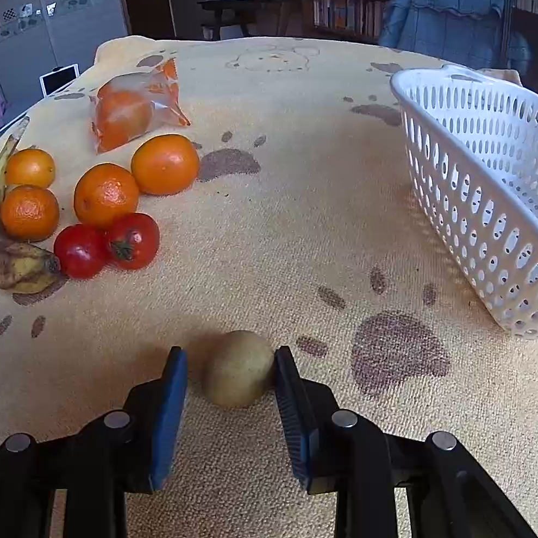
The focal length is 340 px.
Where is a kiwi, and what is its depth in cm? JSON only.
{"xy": [238, 367], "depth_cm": 10.9}
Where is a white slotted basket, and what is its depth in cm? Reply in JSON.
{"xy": [492, 142], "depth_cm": 16.7}
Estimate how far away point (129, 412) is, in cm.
8.0
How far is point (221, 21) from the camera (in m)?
2.441
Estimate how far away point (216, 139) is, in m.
0.243
